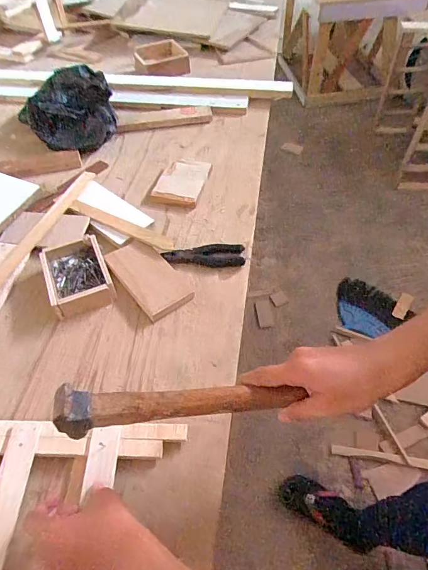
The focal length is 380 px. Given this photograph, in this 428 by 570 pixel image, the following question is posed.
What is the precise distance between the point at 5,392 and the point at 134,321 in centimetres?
20.3

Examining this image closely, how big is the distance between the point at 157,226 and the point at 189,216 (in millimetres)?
74

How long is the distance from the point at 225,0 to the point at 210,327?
4.723 ft

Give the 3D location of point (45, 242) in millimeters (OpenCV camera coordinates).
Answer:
(-312, -79, 694)

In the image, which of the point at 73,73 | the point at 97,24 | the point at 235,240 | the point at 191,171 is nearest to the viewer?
the point at 235,240

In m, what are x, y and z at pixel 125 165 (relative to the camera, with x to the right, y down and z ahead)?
(-0.205, -0.278, 0.870)

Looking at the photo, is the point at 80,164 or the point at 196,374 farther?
the point at 80,164

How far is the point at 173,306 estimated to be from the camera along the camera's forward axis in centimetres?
60.4

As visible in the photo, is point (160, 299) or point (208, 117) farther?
point (208, 117)

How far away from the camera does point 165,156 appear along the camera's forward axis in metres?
0.893

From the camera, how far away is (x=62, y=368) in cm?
54.7

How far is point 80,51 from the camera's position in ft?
4.196

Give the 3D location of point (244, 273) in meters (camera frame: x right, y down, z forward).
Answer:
(0.053, -0.019, 0.652)

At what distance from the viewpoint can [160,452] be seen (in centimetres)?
46.5

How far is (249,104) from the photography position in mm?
1002

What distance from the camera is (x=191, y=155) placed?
91.1cm

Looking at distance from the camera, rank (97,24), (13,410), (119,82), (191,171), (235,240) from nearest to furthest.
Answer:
1. (13,410)
2. (235,240)
3. (191,171)
4. (119,82)
5. (97,24)

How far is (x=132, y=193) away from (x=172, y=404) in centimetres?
57.1

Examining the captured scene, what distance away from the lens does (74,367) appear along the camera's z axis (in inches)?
21.60

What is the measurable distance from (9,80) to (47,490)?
1.142 meters

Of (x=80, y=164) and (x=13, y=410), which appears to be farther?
(x=80, y=164)

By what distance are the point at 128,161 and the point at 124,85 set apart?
320mm

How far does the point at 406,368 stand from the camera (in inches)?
13.98
